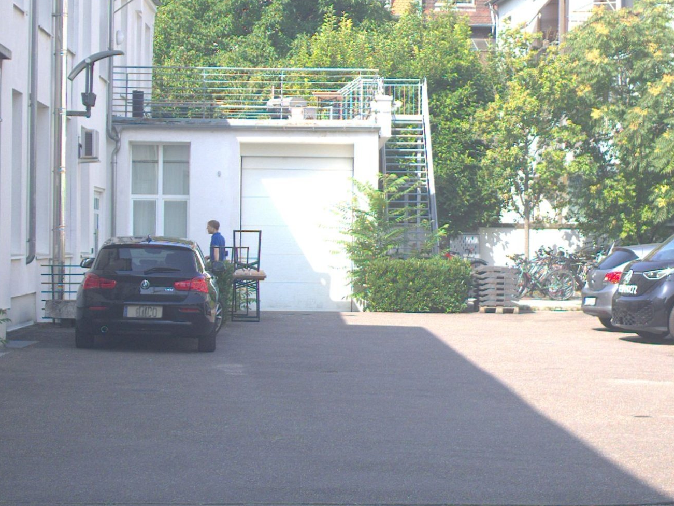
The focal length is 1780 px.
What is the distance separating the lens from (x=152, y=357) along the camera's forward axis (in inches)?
836

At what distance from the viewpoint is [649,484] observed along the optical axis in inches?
419

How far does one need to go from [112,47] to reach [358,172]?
6.34 metres

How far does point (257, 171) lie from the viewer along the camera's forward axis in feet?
126

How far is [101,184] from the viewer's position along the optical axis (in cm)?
3461

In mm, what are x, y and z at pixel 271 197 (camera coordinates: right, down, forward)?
(-1429, -1196, 38569)

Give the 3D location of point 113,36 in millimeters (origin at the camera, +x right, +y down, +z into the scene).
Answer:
(-4474, -4296, 35443)

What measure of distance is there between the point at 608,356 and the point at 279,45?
43502mm

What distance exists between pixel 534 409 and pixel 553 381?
2785 millimetres

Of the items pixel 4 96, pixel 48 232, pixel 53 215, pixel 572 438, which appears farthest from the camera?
pixel 53 215

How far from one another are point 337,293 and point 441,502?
29054 mm

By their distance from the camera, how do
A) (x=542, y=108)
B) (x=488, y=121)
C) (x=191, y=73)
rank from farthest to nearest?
(x=191, y=73) → (x=488, y=121) → (x=542, y=108)

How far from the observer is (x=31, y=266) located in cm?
2587

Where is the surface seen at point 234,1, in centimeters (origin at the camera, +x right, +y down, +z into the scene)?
(-394, -965, 6852)

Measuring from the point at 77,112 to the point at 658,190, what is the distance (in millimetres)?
20785

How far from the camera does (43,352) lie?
20.9 meters

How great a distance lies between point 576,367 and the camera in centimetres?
2168

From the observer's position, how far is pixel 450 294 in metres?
35.9

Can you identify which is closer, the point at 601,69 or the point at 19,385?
the point at 19,385

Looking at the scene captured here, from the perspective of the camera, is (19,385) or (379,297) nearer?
(19,385)

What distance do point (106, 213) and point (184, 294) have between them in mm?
13363

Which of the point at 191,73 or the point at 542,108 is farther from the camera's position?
the point at 191,73

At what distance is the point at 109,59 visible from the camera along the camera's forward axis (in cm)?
3505
